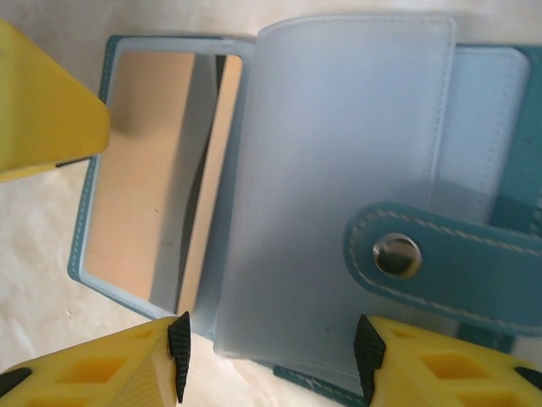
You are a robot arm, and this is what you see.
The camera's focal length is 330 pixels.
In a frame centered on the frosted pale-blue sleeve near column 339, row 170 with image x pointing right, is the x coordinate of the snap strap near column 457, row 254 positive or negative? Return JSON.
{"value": "positive"}
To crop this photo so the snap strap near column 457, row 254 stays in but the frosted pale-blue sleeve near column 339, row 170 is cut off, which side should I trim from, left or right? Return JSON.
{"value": "left"}
